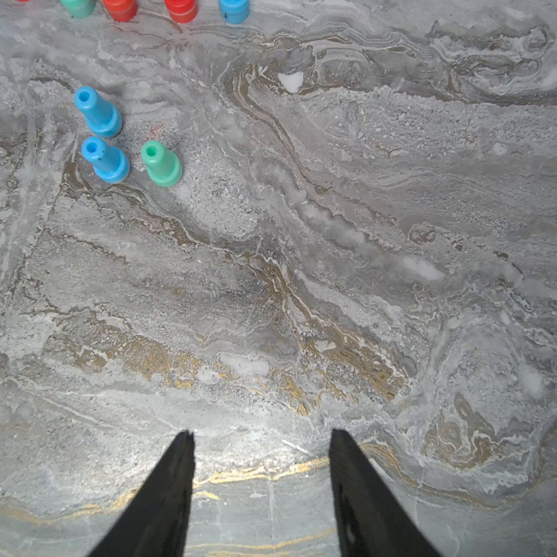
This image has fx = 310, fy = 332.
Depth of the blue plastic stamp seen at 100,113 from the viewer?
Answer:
23.4 centimeters
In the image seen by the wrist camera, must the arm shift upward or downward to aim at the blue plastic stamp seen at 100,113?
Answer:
up
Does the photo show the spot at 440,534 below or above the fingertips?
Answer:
below
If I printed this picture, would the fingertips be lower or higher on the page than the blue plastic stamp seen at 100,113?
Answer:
lower
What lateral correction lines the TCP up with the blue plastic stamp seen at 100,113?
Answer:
12.6 centimeters left
